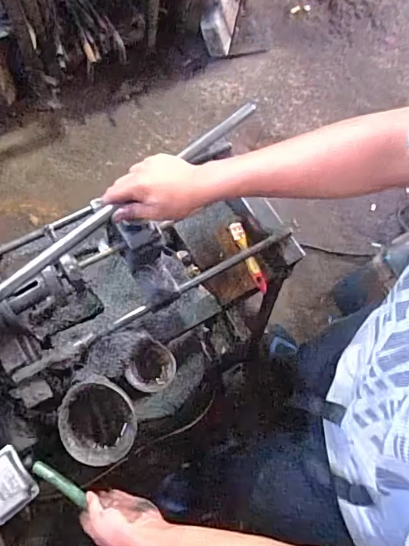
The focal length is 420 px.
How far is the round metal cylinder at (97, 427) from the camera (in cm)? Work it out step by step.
Opposite edges: (97, 375), (97, 467)
Physical size: about 14.9 cm
Size in pixels = 467 - 375 = 92 px
Distance from the camera = focal length * physical size / size in pixels = 420 * 14.9 / 92 = 68.0 cm
